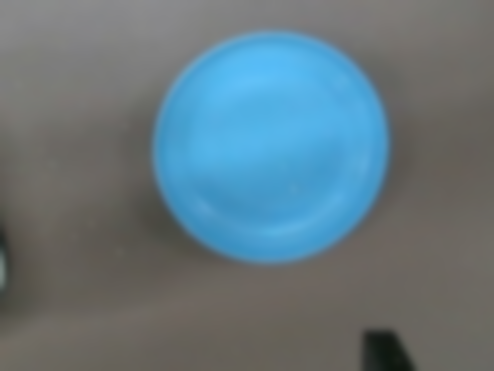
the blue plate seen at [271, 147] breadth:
20.0 cm
